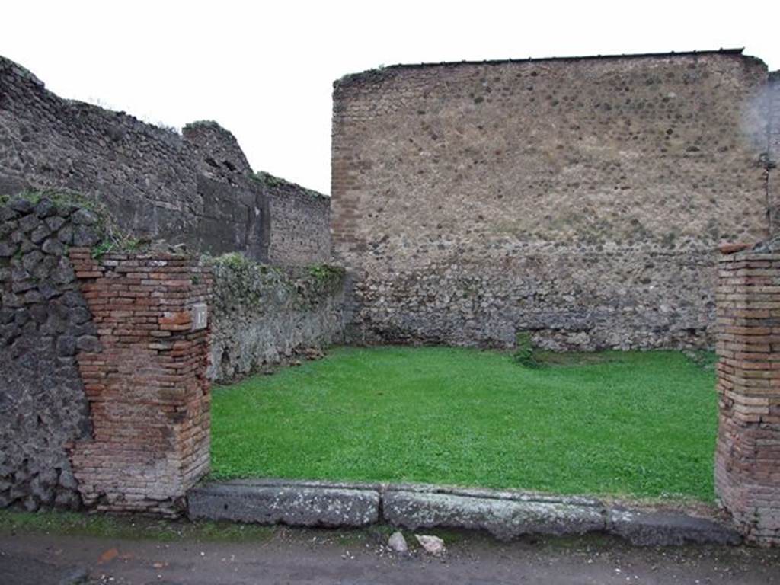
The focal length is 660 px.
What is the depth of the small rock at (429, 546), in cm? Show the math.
Opposite edges: (415, 535), (445, 551)
Physical span ≈ 20.8 cm
Span in the image = √((445 - 415)² + (551 - 535)²) = 34 px
Depth = focal length · physical span / span in the image = 660 · 20.8 / 34 = 403.8 cm
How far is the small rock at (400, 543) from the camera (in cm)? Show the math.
Opposite edges: (387, 547), (411, 547)
Physical span ≈ 14.4 cm
Span in the image = 411 - 387 = 24 px
Depth = focal length · physical span / span in the image = 660 · 14.4 / 24 = 396.0 cm
